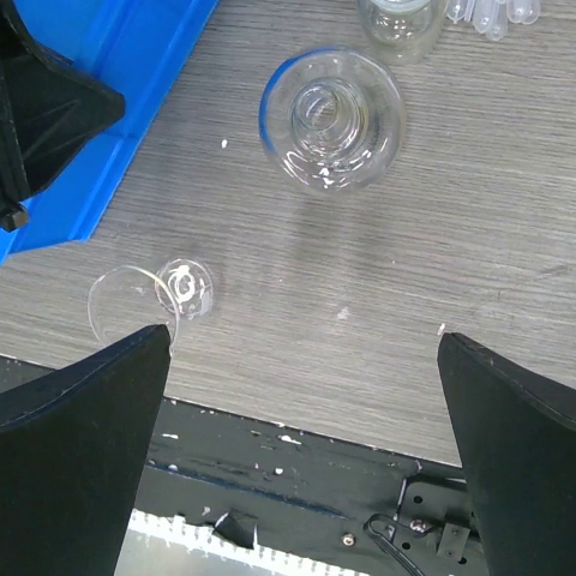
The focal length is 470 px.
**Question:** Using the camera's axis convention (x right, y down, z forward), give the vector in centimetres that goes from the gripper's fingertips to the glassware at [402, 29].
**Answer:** (5.7, -16.9, 12.3)

